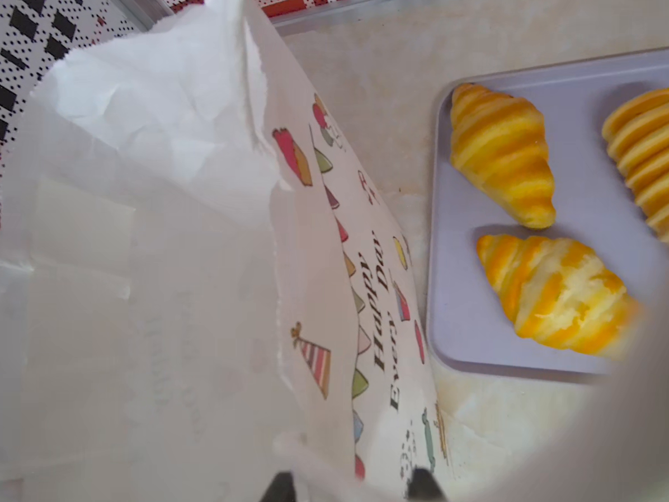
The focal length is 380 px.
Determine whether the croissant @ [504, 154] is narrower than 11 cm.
yes
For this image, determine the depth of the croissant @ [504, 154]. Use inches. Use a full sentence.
From where the picture was taken, the croissant @ [504, 154] is about 12.6 in away.
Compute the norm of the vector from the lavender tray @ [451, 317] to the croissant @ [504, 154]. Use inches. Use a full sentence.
The distance of the lavender tray @ [451, 317] from the croissant @ [504, 154] is about 5.5 in.
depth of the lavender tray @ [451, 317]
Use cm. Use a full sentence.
The camera sees the lavender tray @ [451, 317] at a depth of 34.1 cm.
